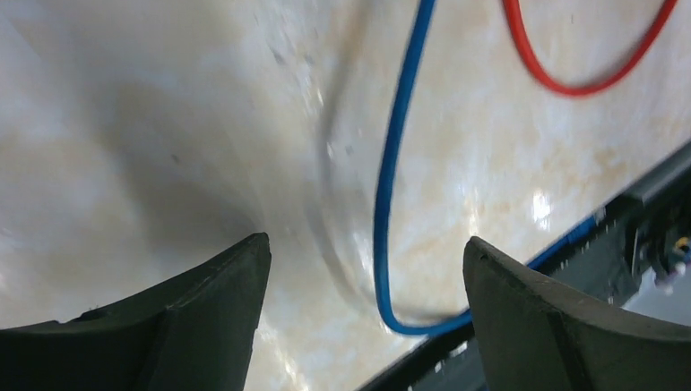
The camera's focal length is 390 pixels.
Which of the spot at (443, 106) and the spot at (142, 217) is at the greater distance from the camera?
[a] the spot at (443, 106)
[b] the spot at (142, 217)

[a]

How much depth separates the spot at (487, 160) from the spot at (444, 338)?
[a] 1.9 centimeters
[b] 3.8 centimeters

[b]

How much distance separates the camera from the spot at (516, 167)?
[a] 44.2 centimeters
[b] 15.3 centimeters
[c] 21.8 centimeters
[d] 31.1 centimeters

[c]

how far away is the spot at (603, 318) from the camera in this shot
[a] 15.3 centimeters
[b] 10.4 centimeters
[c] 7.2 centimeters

[c]

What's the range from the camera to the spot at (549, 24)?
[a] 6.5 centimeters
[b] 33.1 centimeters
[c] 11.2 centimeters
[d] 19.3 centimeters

[d]

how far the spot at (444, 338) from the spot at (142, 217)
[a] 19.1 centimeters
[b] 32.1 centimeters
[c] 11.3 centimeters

[a]

